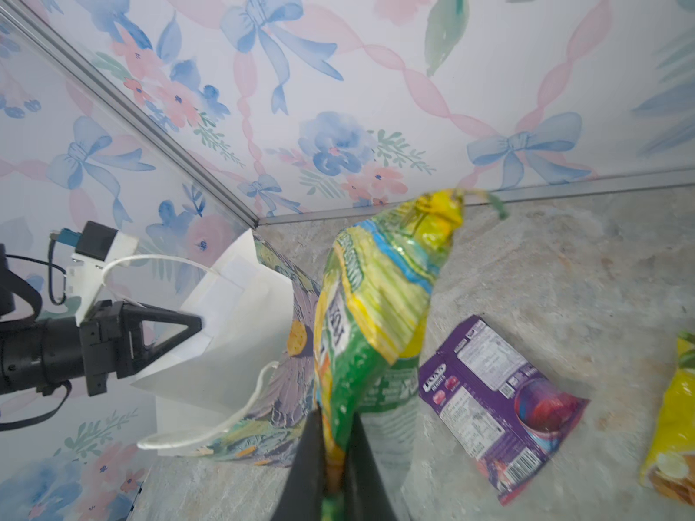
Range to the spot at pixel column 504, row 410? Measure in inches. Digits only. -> 13.1
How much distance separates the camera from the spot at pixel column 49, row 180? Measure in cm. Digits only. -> 51.6
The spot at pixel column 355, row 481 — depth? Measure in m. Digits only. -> 0.064
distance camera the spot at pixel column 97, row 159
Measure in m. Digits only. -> 0.578
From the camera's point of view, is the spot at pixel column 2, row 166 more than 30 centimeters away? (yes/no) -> Yes
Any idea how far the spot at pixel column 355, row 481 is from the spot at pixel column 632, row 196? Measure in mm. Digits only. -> 528
